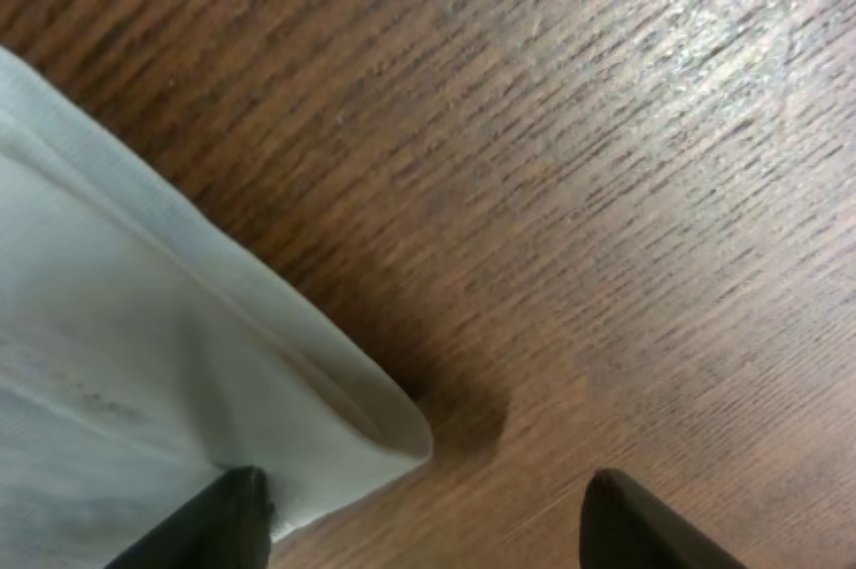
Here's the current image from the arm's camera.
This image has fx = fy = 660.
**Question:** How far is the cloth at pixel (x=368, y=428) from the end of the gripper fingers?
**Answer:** I estimate 1.3 centimeters.

